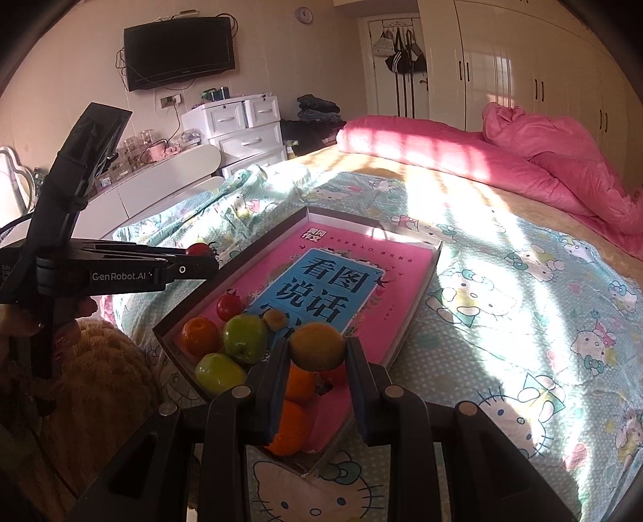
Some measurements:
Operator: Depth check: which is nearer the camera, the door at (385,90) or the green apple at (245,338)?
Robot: The green apple
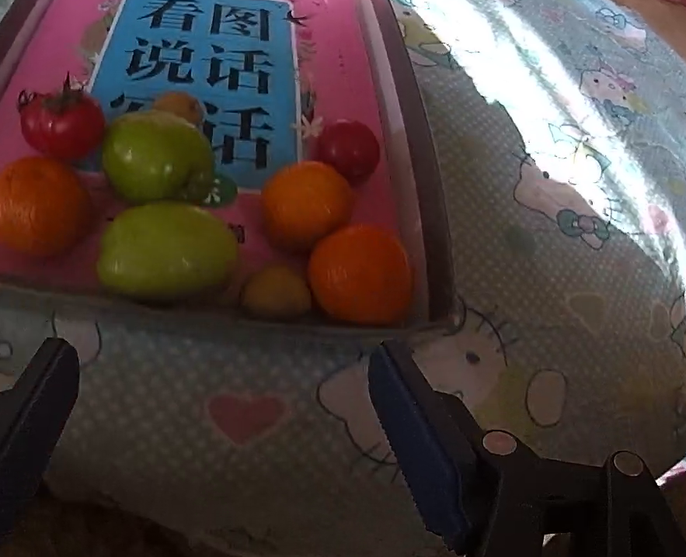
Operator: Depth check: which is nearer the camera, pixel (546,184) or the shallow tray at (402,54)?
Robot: The shallow tray at (402,54)
